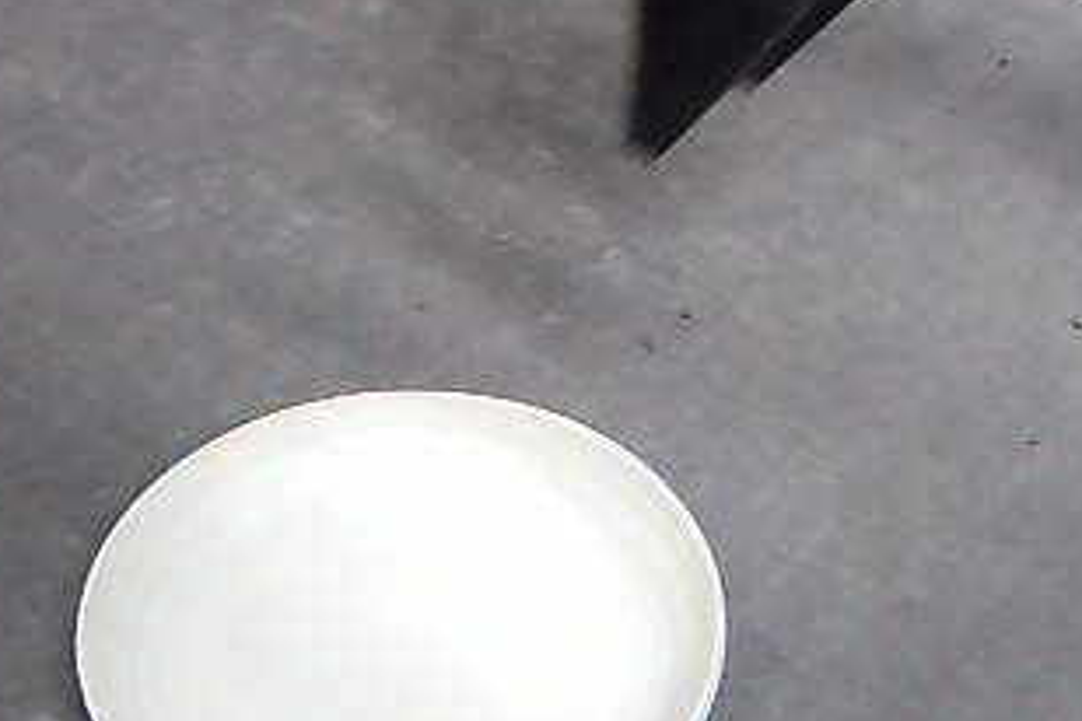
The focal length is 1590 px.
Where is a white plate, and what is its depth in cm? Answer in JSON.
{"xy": [400, 638], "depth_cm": 53.8}
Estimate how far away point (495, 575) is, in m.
0.555
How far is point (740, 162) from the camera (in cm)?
72.8
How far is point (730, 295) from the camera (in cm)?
66.8
